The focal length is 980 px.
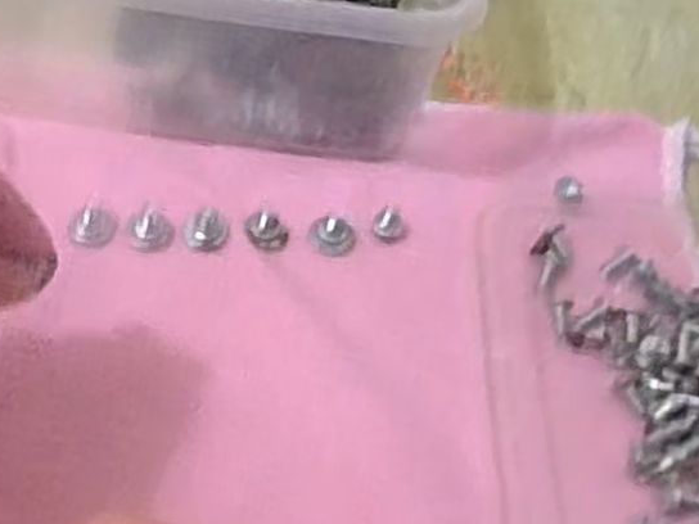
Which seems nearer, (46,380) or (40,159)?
(46,380)

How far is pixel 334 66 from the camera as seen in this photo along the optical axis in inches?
17.17

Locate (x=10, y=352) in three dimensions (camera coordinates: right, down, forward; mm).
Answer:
(-123, 33, 344)

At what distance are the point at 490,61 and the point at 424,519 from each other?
24.2 centimetres

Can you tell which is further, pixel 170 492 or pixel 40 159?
pixel 40 159

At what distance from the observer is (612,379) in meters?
0.378

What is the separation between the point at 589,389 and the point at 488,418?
4.1 centimetres

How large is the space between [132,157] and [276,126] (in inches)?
2.54

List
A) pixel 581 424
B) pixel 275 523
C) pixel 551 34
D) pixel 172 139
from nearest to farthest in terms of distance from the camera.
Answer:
pixel 275 523 → pixel 581 424 → pixel 172 139 → pixel 551 34

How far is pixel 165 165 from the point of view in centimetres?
40.5

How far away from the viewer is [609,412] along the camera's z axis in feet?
1.215

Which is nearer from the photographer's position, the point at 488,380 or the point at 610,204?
the point at 488,380

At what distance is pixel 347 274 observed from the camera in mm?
390

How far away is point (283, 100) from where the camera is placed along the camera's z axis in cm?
42.9

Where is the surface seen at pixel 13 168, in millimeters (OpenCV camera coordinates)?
(-138, -38, 388)

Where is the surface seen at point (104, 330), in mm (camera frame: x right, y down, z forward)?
(-91, 26, 359)

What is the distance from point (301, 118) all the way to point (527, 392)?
5.90 inches

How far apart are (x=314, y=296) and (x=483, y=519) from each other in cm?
10.1

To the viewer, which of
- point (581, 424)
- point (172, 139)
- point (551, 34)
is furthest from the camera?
point (551, 34)

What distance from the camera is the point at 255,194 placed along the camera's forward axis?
404mm

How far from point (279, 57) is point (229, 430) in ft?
0.579

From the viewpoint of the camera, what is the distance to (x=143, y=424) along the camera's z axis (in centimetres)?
34.4

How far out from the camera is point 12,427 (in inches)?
13.09
